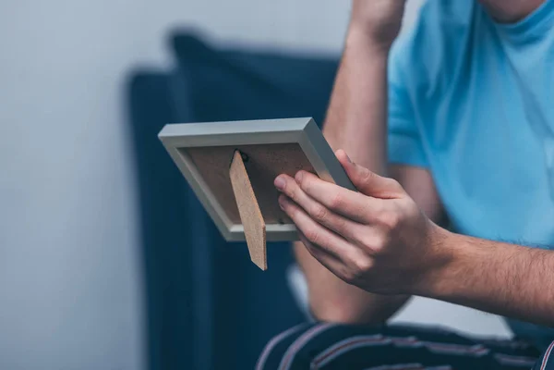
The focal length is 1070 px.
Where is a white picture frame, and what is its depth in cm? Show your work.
Location: (246, 138)
Endpoints: (171, 156), (341, 166)
Span in the image = sqrt((341 - 171)^2 + (166 - 156)^2) = 170 px
Physical span ≈ 15.5 cm
Distance from the camera = focal length * physical span / span in the image = 1070 * 15.5 / 170 = 97.6 cm
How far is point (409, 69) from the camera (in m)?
1.363
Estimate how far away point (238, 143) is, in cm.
97.3
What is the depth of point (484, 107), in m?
1.264
